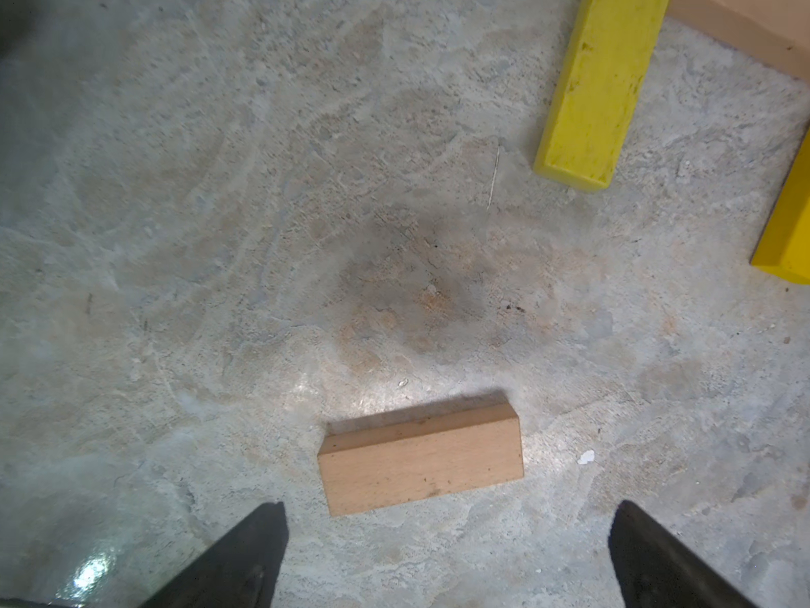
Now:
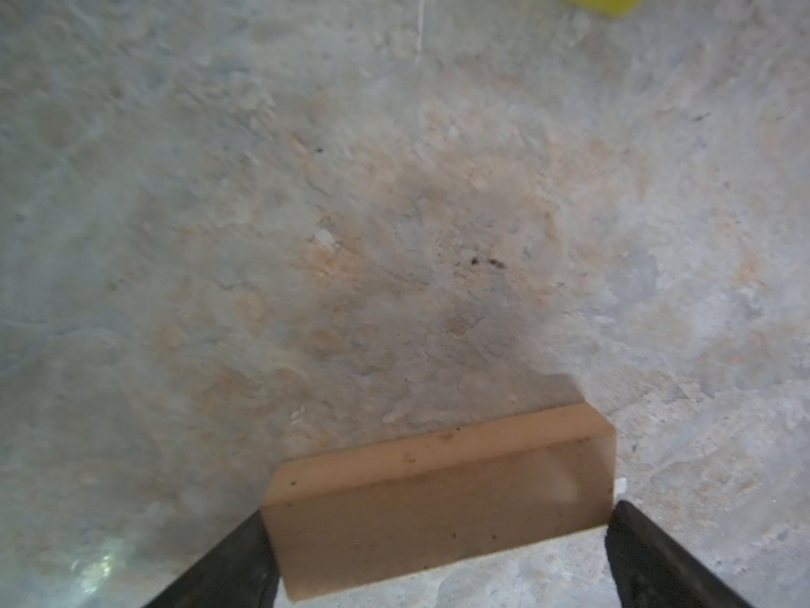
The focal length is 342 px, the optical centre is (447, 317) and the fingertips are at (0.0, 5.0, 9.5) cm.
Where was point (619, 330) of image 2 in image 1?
[589, 353]
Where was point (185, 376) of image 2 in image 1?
[349, 355]
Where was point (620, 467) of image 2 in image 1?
[589, 442]
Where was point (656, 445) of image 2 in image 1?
[613, 430]
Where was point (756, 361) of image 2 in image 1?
[678, 382]
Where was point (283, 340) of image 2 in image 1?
[402, 340]
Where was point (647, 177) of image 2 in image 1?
[606, 269]
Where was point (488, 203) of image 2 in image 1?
[518, 277]
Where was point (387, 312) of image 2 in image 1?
[458, 330]
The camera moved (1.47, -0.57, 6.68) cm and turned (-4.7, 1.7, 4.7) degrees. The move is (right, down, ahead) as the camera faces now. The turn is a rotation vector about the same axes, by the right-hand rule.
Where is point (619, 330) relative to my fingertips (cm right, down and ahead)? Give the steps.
Match in image 1: (589, 353)
Lens distortion: small
With the camera's turn undone = (589, 353) rotated by (4.7, -1.7, -4.7) degrees = (578, 313)
Disparity in x = 578 - 619 = -41 px
Pixels from centre = 578 - 447 = 131 px
Depth = (focal length * move right - pixels from centre * move ahead) / disparity = (342 * 1.47 - 131 * 6.68) / (-41) = (502.74 - 875.08) / (-41) = -372.34 / (-41) = 9.1 cm
Right of the camera = (x - centre x) * depth / focal length = (619 - 447) * 9.1 / 342 = 4.6 cm
Down from the camera = (y - centre y) * depth / focal length = (330 - 317) * 9.1 / 342 = 0.3 cm
Offset = (right, down, depth) - fingertips = (4.6, 0.3, 9.1) - (0.0, 5.0, 9.5) = (4.6, -4.7, -0.4) cm
Between the fingers? no
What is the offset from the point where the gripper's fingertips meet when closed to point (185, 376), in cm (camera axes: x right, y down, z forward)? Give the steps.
Match in image 1: (349, 355)
Lens distortion: small
With the camera's turn undone = (349, 355) rotated by (4.7, -1.7, -4.7) degrees = (341, 335)
Disparity in x = 341 - 185 = 156 px
Pixels from centre = 341 - 447 = -106 px
Depth = (focal length * move right - pixels from centre * move ahead) / disparity = (342 * 1.47 - (-106) * 6.68) / 156 = (502.74 - (-708.08)) / 156 = 1210.82 / 156 = 7.8 cm
Right of the camera = (x - centre x) * depth / focal length = (185 - 447) * 7.8 / 342 = -6.0 cm
Down from the camera = (y - centre y) * depth / focal length = (376 - 317) * 7.8 / 342 = 1.3 cm
Offset = (right, down, depth) - fingertips = (-6.0, 1.3, 7.8) - (0.0, 5.0, 9.5) = (-6.0, -3.7, -1.7) cm
Between the fingers? no
